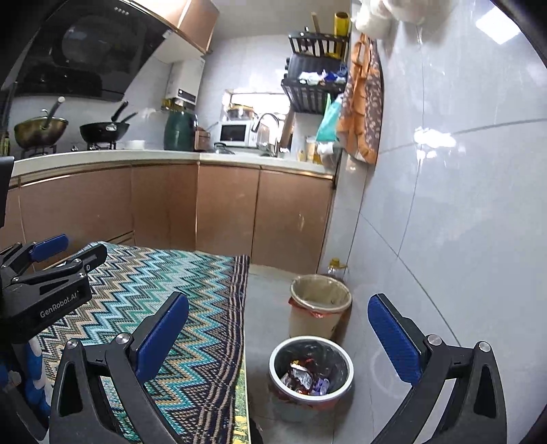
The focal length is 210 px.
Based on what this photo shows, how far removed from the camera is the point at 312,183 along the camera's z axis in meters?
1.22

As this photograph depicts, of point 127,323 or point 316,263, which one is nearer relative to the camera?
point 127,323

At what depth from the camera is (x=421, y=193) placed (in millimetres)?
397

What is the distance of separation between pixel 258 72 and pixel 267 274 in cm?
184.0

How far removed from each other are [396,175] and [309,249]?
0.85 meters

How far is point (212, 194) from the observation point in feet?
4.49

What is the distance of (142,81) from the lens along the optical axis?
3.456 feet

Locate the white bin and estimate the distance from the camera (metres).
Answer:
(311, 371), 0.602 metres

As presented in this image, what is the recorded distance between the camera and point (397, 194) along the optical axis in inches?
21.47

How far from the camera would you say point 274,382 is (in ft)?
1.48

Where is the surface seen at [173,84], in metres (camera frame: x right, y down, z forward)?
(-0.905, -1.274, 1.310)

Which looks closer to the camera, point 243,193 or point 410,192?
point 410,192

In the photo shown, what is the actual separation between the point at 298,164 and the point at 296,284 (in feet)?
2.28

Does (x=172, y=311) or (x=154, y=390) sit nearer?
(x=172, y=311)

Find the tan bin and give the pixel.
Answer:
(320, 306)

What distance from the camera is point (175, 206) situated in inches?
46.46

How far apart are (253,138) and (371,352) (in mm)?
1752

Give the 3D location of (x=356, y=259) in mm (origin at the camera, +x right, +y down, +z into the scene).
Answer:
(361, 127, 921)

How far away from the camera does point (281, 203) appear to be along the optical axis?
1.30 meters
